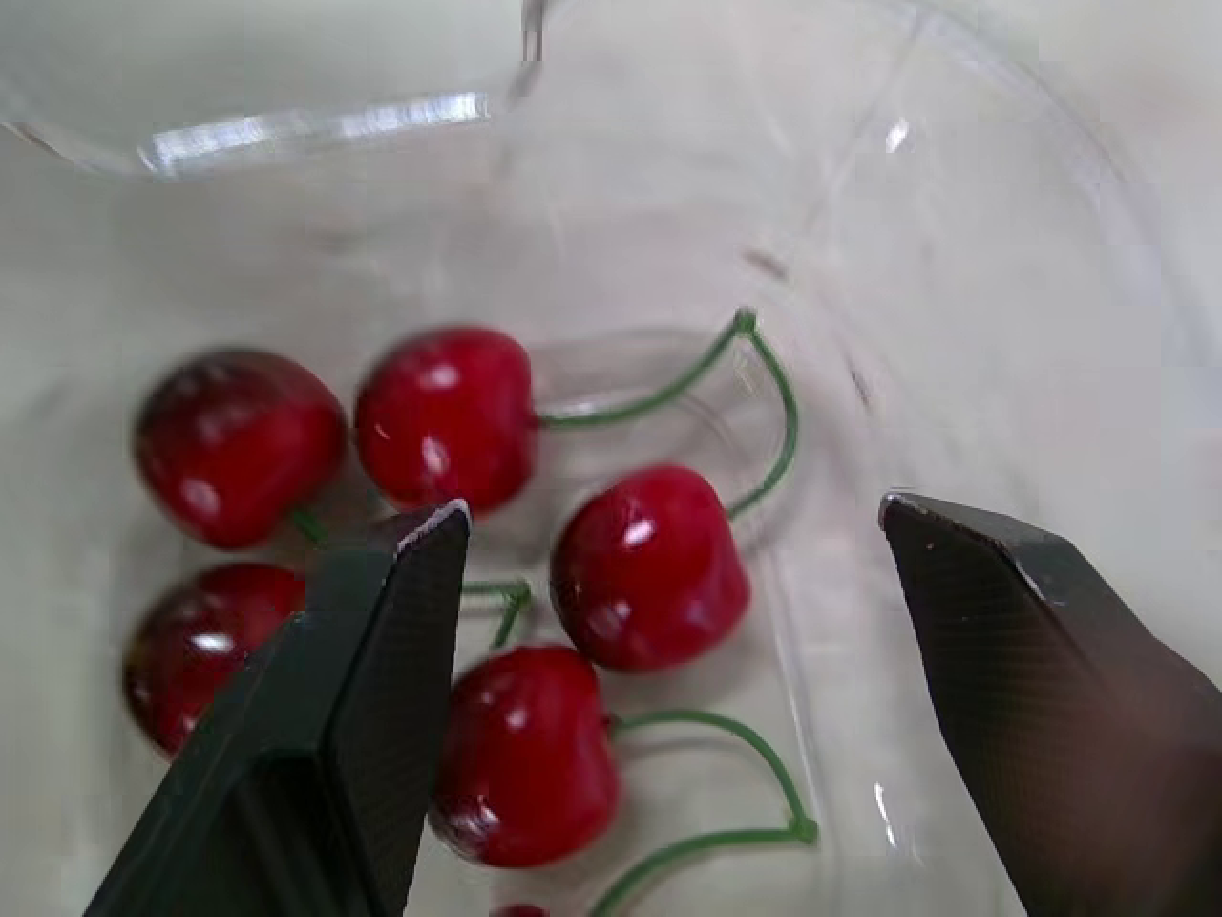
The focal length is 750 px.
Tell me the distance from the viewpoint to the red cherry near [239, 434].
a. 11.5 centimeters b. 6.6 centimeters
a.
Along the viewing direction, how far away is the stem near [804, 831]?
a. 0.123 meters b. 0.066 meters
a.
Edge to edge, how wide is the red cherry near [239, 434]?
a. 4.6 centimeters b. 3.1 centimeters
b.
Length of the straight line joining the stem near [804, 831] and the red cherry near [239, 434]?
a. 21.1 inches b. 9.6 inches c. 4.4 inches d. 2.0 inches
c.
